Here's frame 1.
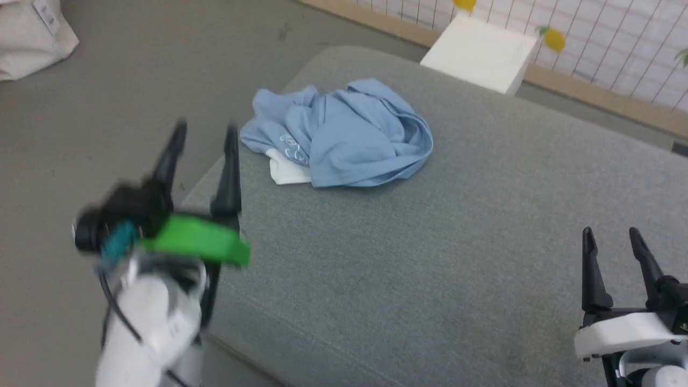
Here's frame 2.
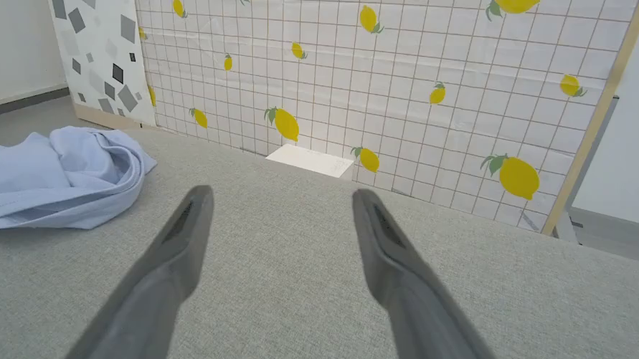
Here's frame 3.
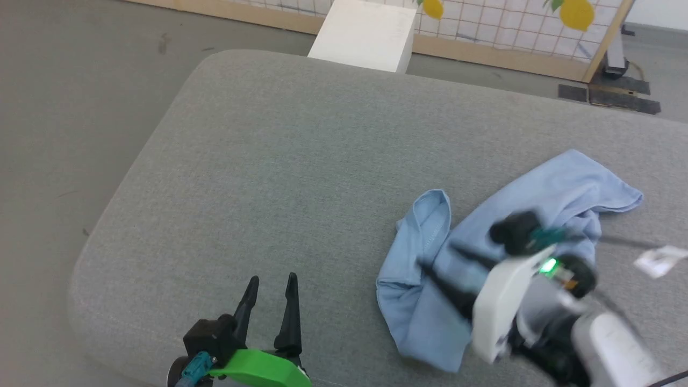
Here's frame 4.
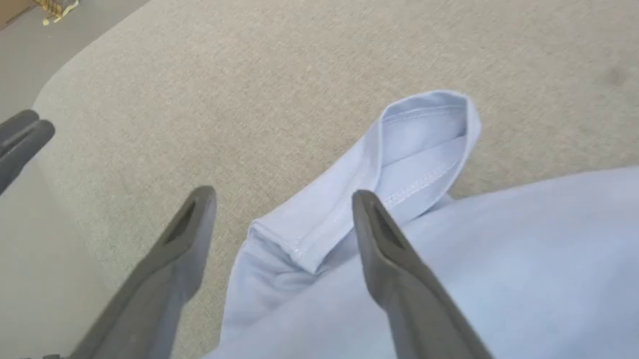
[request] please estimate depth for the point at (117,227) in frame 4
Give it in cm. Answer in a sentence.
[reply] The distance from the camera to the point at (117,227) in frame 4 is 27.4 cm.
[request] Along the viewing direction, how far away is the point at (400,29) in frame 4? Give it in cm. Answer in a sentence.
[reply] The estimated depth of the point at (400,29) in frame 4 from the camera is 31.4 cm.
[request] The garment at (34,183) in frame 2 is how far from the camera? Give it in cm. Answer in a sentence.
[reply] The garment at (34,183) in frame 2 has a depth from the camera of 28.2 cm.
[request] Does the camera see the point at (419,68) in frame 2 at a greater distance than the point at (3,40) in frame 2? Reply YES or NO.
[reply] NO
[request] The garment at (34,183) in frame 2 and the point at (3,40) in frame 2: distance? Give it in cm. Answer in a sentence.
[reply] The distance of the garment at (34,183) in frame 2 from the point at (3,40) in frame 2 is about 175.1 cm.
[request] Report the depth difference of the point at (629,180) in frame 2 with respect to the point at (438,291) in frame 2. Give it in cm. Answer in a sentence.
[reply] The front-to-back separation from the point at (438,291) in frame 2 back to the point at (629,180) in frame 2 is 82.3 cm.
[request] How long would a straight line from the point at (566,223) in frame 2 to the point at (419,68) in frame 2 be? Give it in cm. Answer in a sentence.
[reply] From the point at (566,223) in frame 2 to the point at (419,68) in frame 2 it is 52.6 cm.
